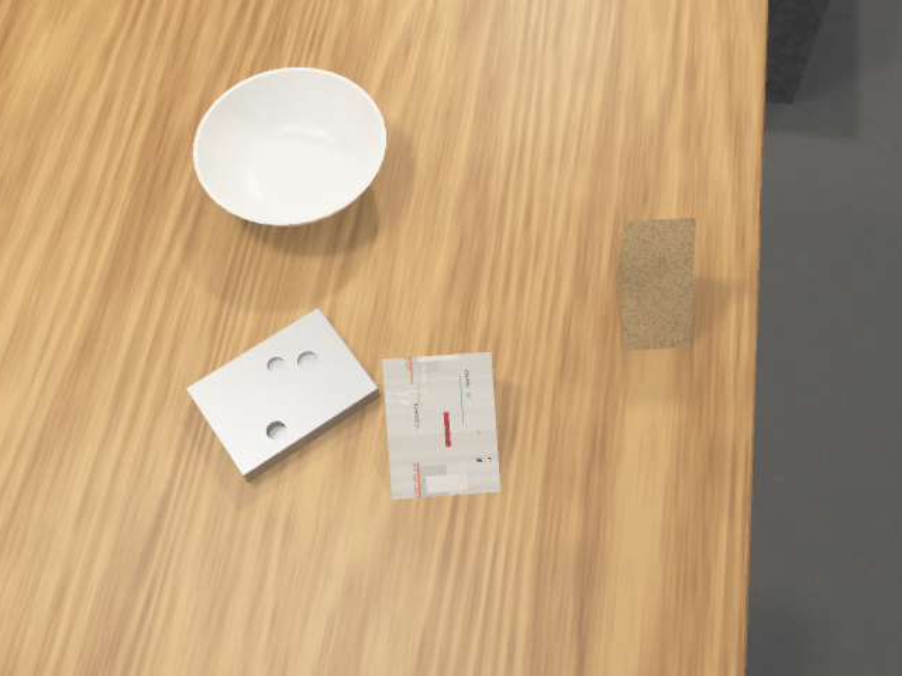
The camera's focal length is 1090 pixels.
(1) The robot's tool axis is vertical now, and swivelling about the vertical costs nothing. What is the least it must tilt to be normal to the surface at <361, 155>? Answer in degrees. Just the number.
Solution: 44
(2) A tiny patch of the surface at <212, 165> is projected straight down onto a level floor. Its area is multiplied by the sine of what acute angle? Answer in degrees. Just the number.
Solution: 33
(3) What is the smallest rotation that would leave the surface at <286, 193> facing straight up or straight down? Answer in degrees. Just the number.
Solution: 0
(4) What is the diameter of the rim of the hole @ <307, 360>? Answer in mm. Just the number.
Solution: 15
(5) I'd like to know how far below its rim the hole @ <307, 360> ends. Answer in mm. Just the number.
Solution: 4
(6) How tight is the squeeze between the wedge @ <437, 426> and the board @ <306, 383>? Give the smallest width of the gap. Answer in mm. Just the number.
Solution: 6
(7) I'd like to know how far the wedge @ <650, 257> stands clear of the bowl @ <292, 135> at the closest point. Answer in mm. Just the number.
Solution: 193
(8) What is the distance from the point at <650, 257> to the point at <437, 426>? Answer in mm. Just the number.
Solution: 192
